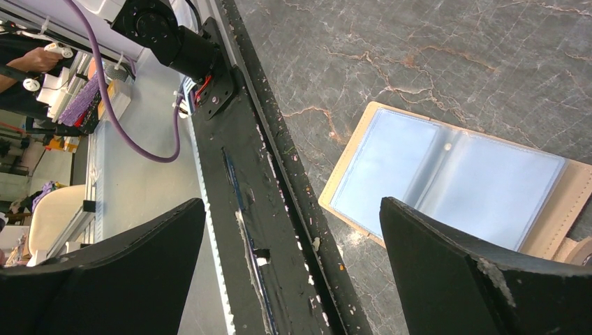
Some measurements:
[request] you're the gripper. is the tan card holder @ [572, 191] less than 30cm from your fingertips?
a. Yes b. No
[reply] a
